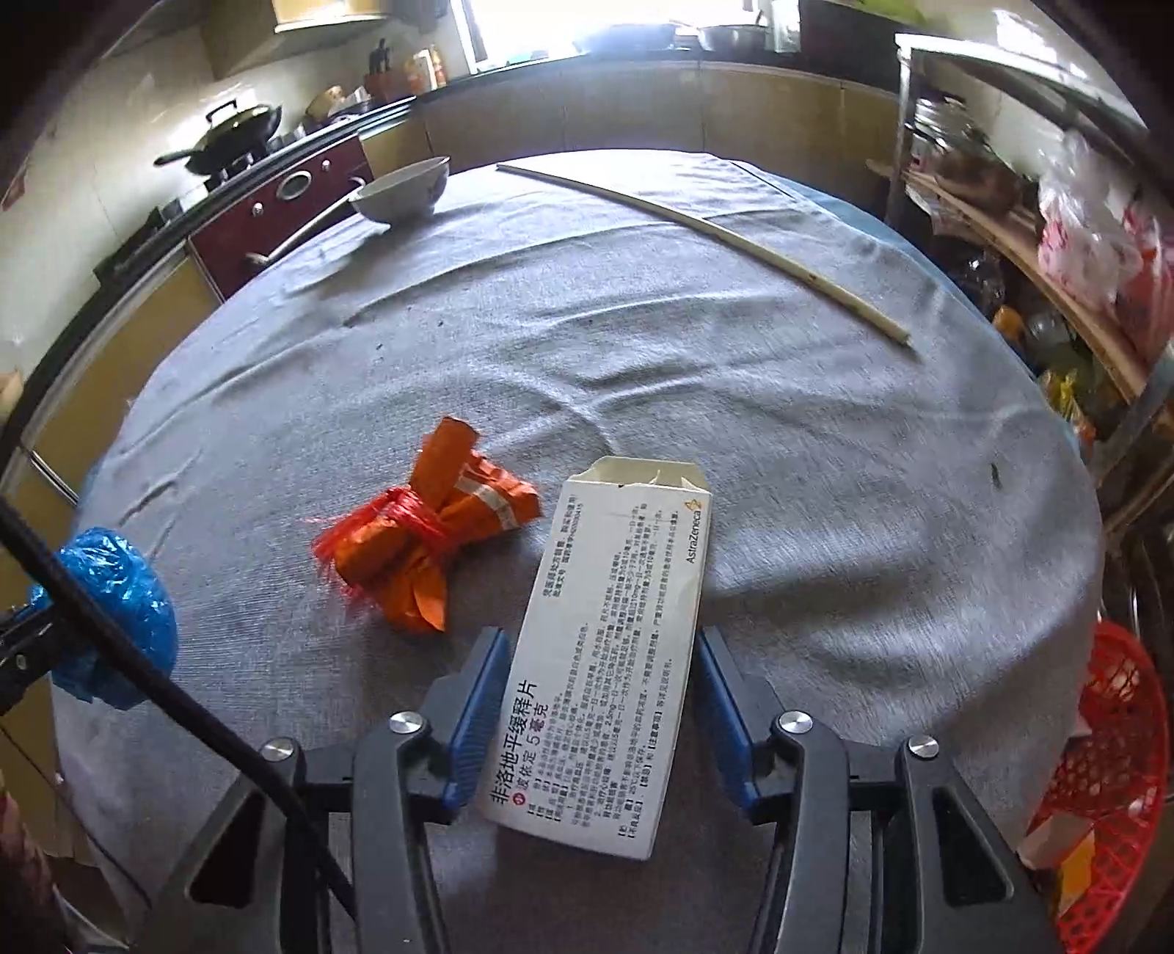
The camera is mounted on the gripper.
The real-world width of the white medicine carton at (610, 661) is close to 4 centimeters.
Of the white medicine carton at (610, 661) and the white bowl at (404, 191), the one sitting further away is the white bowl.
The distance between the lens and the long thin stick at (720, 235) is 26 centimeters.
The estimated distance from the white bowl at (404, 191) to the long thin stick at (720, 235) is 31 centimeters.
